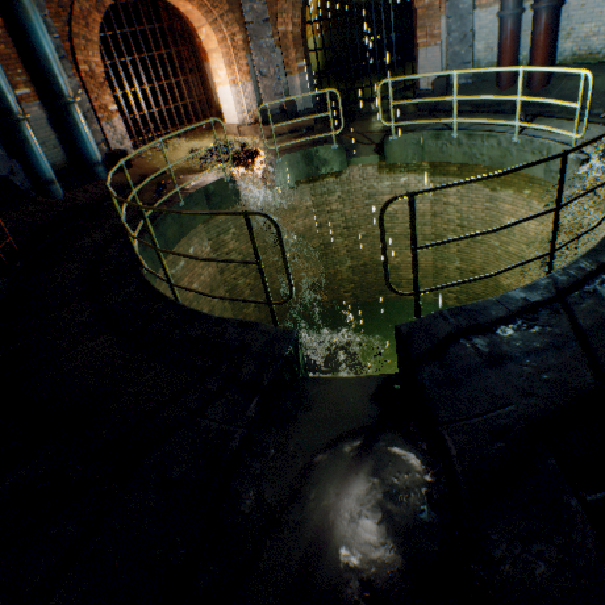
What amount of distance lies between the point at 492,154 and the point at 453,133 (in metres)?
1.02

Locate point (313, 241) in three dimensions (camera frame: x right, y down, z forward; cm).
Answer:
(33, -175, 1178)

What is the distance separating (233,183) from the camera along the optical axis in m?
9.59

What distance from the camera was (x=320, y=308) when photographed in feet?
42.5

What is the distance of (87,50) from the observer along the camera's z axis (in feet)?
31.6

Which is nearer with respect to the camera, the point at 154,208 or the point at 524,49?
the point at 154,208

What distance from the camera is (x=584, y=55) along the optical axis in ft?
30.7

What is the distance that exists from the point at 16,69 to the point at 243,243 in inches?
234

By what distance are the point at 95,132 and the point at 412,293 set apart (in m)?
9.58

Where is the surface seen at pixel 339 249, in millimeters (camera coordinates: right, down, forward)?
(1098, -1556, 12020)

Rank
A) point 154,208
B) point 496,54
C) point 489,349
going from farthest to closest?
1. point 496,54
2. point 154,208
3. point 489,349

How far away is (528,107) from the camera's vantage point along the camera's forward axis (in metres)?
9.51

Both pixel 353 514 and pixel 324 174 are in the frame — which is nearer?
pixel 353 514

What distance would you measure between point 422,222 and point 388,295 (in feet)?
8.66

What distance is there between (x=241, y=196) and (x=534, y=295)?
7617mm

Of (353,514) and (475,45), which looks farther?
(475,45)

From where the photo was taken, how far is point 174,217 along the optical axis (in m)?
8.27

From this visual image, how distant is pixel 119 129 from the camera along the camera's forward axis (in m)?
10.8

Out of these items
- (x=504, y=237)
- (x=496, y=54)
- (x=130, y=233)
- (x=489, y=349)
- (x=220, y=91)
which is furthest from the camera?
(x=220, y=91)

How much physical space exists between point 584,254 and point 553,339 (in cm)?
151

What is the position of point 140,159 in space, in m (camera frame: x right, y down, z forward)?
(-4.29, -3.80, 11.09)

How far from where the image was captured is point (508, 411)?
2.94 metres

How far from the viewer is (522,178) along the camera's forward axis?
859 cm
